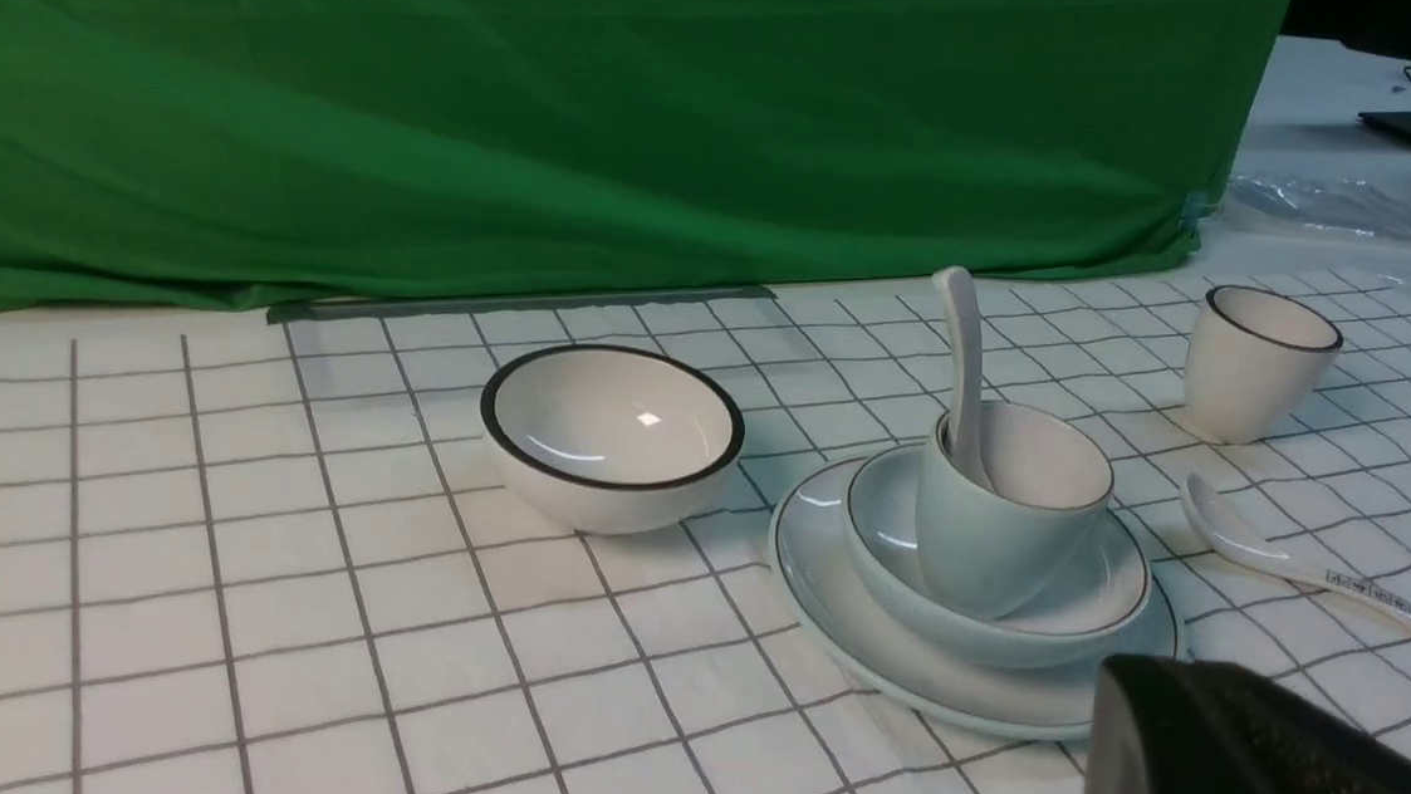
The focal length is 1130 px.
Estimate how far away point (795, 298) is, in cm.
72.3
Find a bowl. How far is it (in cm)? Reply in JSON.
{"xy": [616, 429], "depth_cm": 52.5}
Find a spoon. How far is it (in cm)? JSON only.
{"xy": [1219, 523], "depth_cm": 57.4}
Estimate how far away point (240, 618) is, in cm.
42.1
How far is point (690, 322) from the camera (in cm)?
67.2
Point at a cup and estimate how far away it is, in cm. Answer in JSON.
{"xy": [1000, 535], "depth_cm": 43.4}
